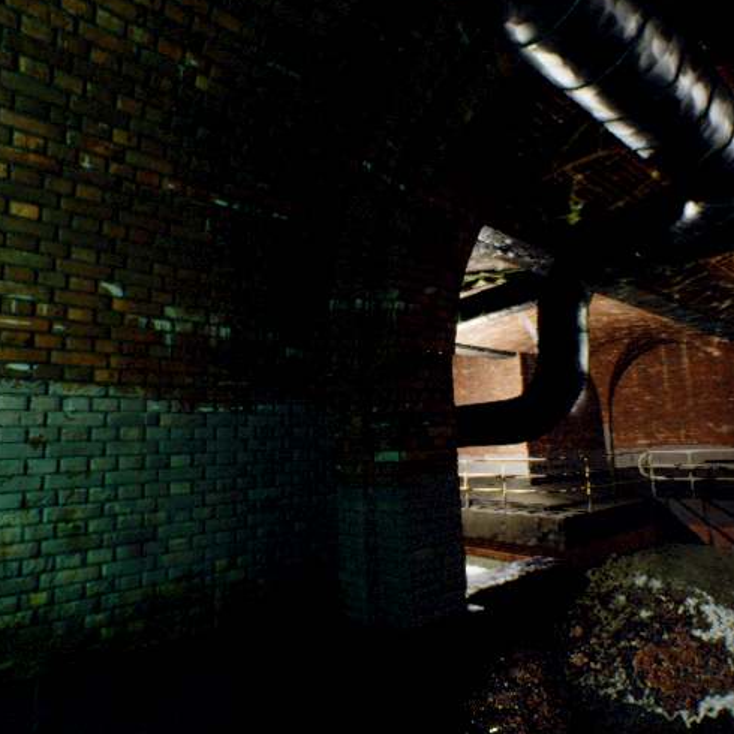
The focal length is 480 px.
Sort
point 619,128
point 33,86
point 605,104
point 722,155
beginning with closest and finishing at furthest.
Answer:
1. point 33,86
2. point 605,104
3. point 619,128
4. point 722,155

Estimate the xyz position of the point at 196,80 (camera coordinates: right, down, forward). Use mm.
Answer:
(-1056, -1775, 3088)

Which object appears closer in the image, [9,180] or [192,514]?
[9,180]

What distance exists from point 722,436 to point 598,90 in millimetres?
15336

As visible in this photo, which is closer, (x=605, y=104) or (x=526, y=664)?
(x=605, y=104)

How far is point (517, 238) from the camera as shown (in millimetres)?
6228

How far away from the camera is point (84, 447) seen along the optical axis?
2.94 m

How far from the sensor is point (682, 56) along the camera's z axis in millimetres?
2847

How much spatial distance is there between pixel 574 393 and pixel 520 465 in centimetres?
896

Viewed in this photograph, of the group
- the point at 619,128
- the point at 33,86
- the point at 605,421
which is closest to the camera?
the point at 33,86

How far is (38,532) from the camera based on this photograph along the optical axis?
8.97ft

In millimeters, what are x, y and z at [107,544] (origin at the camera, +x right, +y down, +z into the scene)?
(-1599, 1102, 2931)

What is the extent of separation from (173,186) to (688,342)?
15.3 metres

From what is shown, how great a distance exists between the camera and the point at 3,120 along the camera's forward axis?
8.89 feet

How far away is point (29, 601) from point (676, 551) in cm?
1527

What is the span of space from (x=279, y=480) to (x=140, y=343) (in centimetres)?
141

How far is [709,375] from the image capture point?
48.4 ft

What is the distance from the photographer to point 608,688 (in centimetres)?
349

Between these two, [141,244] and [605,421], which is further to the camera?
[605,421]

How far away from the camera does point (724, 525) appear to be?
12.2m

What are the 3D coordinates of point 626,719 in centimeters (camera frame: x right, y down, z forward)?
(176, 240, 312)

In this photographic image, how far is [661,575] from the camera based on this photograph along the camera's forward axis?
1320cm

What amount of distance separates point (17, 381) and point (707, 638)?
53.2ft
